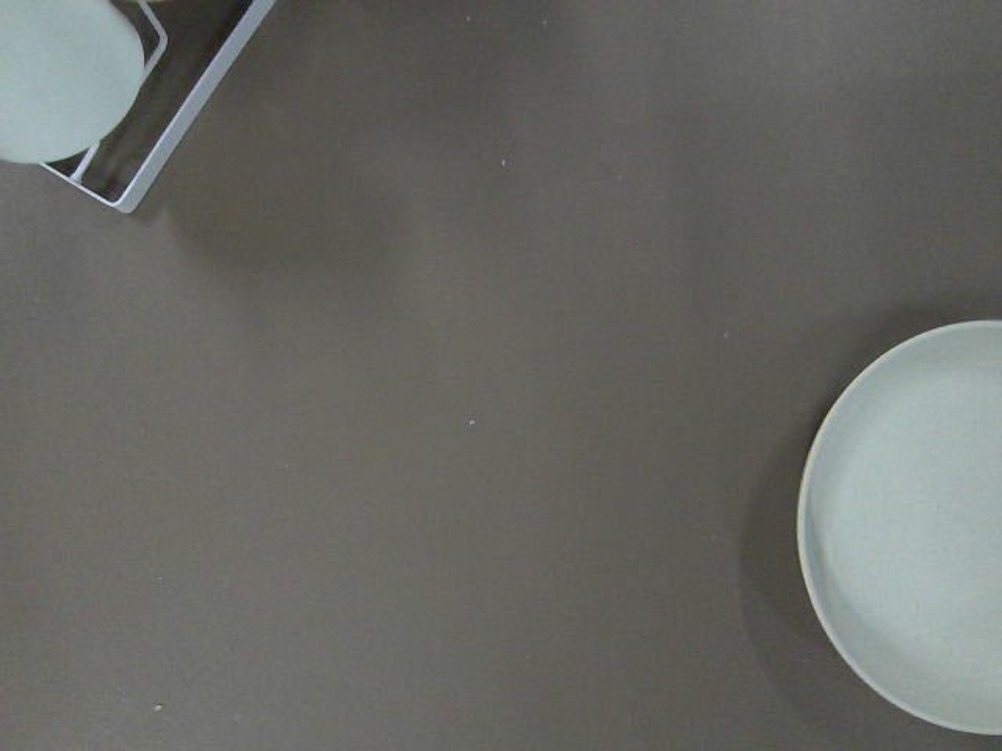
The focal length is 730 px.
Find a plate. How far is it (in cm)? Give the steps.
Position in the image: (922, 524)
Endpoints: (899, 344), (899, 707)
Span in pixels = 707 - 344 = 363 px
Physical span ≈ 17.8 cm
Depth = focal length × physical span / span in pixels = 730 × 17.8 / 363 = 35.8 cm
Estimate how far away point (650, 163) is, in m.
0.360
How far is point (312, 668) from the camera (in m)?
0.346
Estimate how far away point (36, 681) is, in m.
0.340
